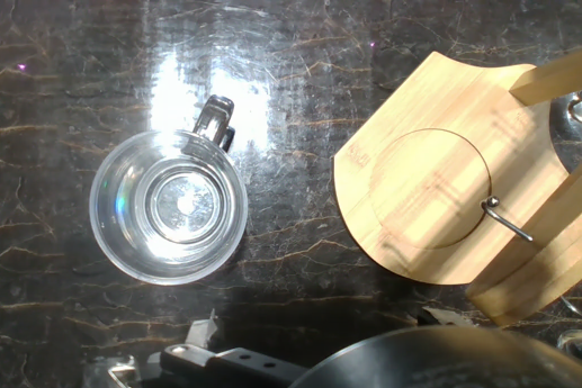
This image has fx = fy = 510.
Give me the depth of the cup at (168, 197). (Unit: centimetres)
About 42.1 centimetres
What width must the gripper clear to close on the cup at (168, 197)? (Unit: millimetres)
About 91 millimetres
